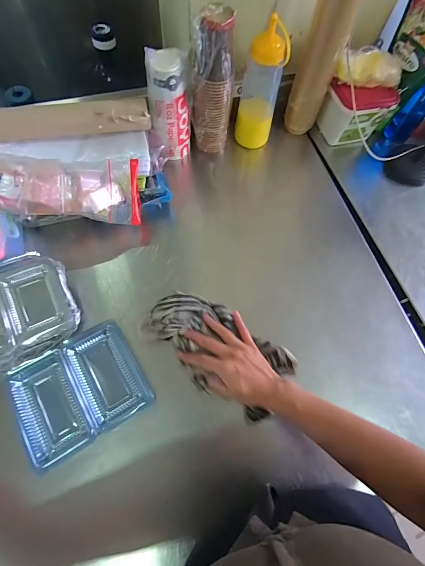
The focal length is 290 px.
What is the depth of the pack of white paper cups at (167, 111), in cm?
55.9
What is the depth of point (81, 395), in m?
0.44
